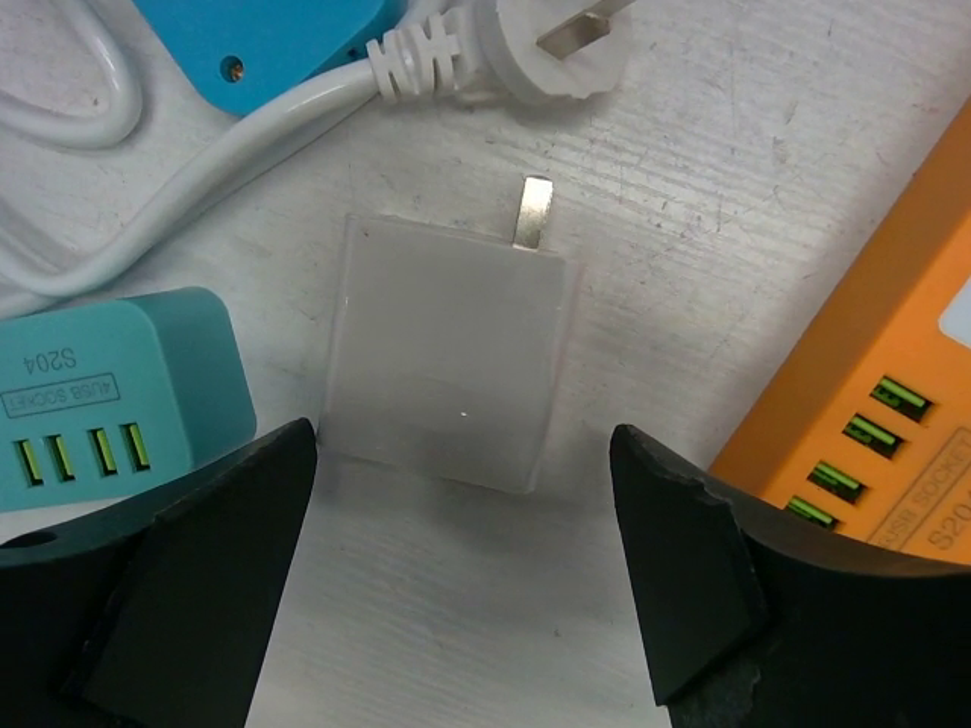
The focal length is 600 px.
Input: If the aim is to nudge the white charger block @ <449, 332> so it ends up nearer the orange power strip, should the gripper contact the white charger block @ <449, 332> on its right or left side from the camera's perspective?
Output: left
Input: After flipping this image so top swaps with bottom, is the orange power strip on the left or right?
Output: right
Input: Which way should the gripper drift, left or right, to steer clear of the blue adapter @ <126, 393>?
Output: right
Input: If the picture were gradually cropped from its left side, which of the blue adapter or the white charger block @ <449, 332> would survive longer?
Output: the white charger block
